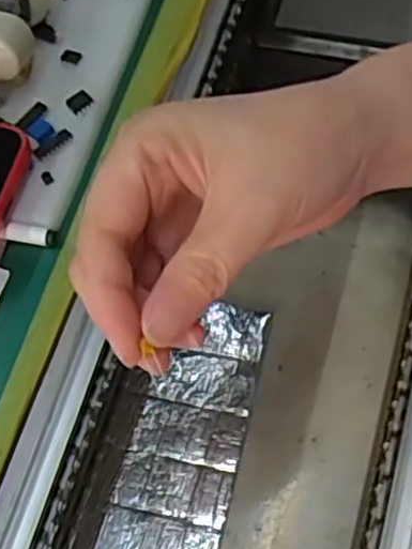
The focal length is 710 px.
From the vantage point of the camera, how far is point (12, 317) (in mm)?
312

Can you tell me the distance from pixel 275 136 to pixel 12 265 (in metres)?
0.15

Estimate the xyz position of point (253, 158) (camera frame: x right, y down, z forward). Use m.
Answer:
(0.014, -0.033, 0.225)

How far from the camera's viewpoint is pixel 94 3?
1.277 ft

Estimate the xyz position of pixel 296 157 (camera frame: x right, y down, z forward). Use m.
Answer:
(0.027, -0.034, 0.226)

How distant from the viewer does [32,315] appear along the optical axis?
30.7 centimetres

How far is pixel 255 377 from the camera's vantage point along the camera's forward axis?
1.320 ft

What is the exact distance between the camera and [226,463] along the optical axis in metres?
0.38

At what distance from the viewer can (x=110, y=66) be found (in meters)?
0.37

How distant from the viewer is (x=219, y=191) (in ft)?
0.73

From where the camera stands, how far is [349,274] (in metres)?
0.45

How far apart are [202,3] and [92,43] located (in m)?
0.07

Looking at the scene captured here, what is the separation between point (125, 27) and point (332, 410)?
9.02 inches

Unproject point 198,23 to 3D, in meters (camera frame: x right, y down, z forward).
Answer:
(-0.005, -0.125, 0.395)

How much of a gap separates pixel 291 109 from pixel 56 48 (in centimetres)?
18.7

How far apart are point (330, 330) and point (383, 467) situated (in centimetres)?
15.2

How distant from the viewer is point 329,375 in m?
0.41
